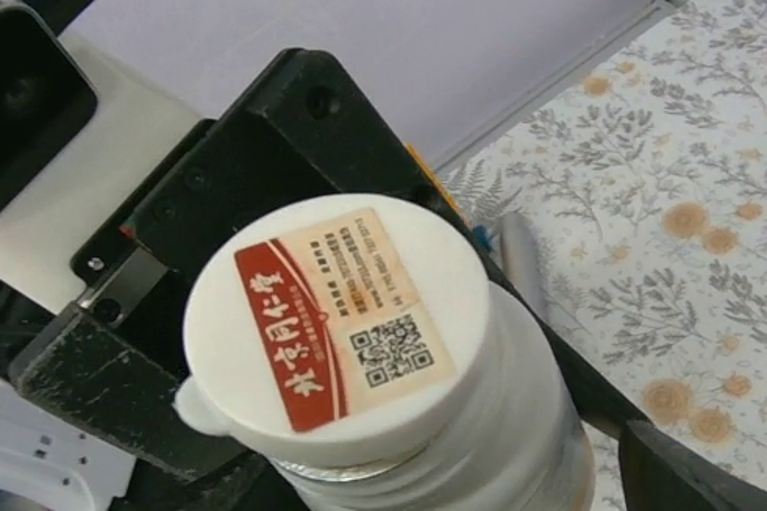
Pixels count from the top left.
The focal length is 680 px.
After exchanging the two side halves of this picture, would the right half contain the white cap at pixel (231, 400)?
yes

To shift a digital zoom from framing the pill bottle at pixel (374, 369) to framing the white cap at pixel (231, 400), which horizontal direction must the view pan in the image, right or left?
left

